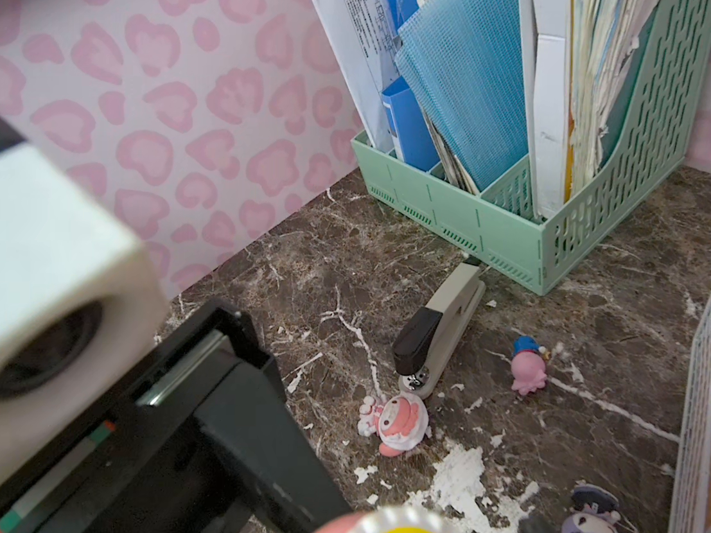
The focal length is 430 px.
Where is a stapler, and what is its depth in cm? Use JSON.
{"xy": [428, 338], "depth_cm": 40.7}
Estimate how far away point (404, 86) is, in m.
0.485
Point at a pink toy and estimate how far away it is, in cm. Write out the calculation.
Position in the image: (527, 354)
Opposite edges: (526, 335), (530, 392)
Span in pixels = √((530 - 526)² + (392 - 335)²) = 57 px
True span ≈ 5.0 cm
Depth = focal length · true span / span in pixels = 430 · 5.0 / 57 = 37.7 cm
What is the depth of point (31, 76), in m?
0.496
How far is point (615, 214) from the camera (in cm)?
47.8
